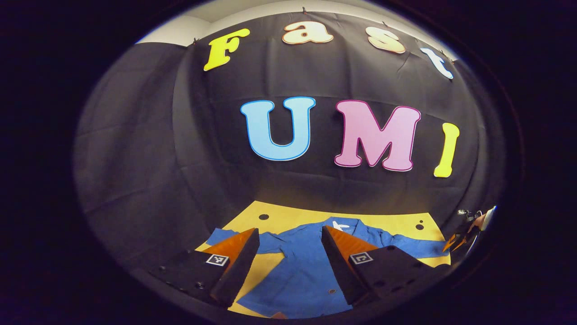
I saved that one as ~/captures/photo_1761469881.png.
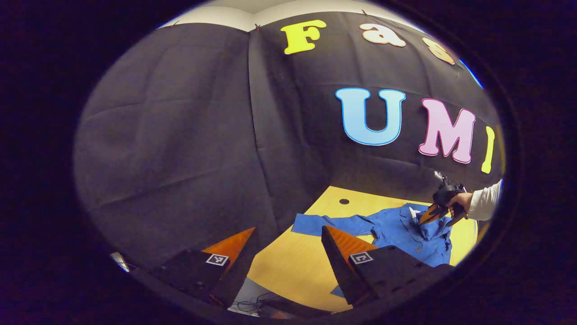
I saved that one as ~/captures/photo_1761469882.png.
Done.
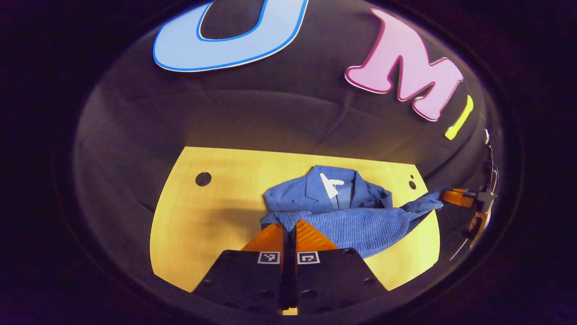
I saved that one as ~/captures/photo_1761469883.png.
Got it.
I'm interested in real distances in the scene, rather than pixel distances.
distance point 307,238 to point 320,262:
4 centimetres
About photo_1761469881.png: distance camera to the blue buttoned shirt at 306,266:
39 centimetres
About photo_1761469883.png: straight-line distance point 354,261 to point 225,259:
8 centimetres
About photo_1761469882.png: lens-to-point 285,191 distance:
91 centimetres
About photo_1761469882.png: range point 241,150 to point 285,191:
42 centimetres
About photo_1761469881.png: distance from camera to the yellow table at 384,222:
56 centimetres
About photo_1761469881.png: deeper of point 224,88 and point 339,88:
point 224,88
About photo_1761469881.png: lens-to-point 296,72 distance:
45 centimetres
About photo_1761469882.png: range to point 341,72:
51 centimetres
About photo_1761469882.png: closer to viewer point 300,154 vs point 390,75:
point 390,75
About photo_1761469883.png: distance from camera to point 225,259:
6 centimetres
